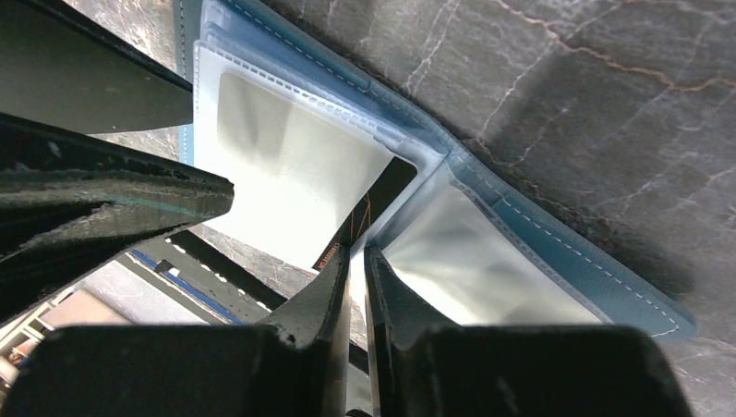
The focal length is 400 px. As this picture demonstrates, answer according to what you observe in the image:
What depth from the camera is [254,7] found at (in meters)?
0.099

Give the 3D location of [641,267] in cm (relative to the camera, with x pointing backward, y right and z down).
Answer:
(-10.1, 6.9, 1.5)

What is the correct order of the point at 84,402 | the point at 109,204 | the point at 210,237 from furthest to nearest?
the point at 210,237 → the point at 109,204 → the point at 84,402

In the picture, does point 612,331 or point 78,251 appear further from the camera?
point 78,251

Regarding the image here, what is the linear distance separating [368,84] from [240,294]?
204 mm

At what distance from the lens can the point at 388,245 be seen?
13.2 cm

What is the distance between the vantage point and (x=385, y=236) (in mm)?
129

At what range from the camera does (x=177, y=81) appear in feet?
0.365

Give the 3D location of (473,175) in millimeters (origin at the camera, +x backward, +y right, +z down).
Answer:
(-103, 27, -9)

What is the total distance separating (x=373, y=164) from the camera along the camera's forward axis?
10.6cm

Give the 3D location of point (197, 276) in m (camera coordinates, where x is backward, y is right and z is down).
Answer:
(-0.279, -0.121, 0.048)

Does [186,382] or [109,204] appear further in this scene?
[109,204]

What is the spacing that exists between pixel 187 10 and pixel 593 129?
0.361 feet

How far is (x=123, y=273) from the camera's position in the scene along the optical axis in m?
0.368

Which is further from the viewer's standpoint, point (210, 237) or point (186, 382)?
point (210, 237)

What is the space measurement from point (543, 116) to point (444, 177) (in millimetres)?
27

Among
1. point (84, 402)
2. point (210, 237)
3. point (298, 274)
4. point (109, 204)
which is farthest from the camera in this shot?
point (210, 237)

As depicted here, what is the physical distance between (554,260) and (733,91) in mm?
54

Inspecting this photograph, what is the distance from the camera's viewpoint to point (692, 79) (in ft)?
0.228

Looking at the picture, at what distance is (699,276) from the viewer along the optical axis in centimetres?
9.5

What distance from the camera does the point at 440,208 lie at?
0.360ft

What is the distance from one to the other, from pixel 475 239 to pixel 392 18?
62 mm
